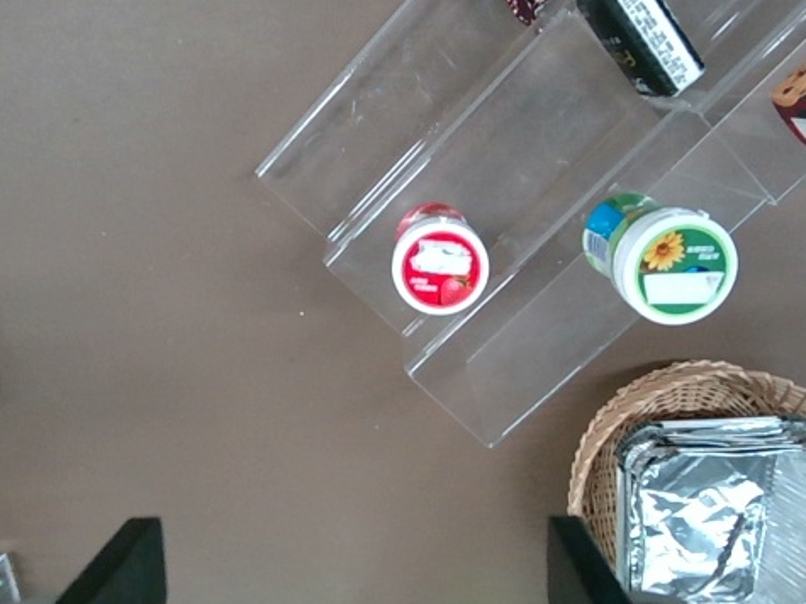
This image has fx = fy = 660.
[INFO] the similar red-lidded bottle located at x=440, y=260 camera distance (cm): 37.0
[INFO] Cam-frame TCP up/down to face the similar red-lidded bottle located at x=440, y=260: up
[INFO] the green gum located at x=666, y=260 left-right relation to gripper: right
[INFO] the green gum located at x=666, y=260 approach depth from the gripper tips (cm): 16.0
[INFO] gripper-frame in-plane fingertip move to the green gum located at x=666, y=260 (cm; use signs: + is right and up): 13.4, 5.0
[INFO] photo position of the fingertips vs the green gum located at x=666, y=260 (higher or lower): lower
